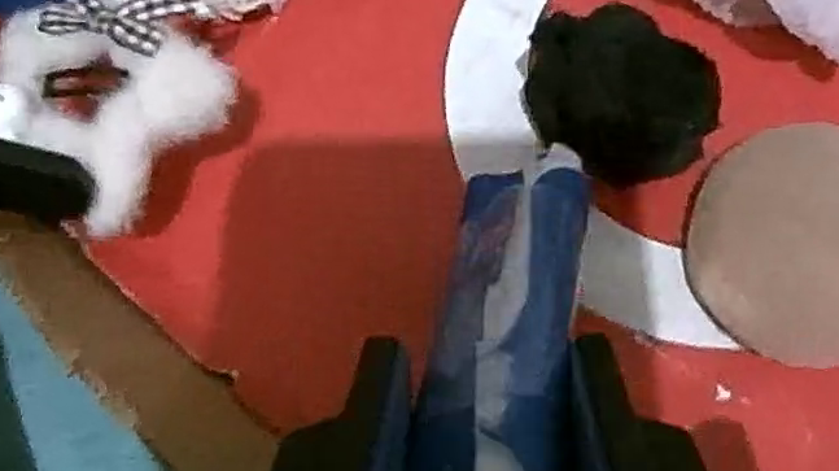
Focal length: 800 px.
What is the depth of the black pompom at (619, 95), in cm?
16.7
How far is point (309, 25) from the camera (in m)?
0.21
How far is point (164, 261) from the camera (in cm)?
17.5
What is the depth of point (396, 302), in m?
0.17
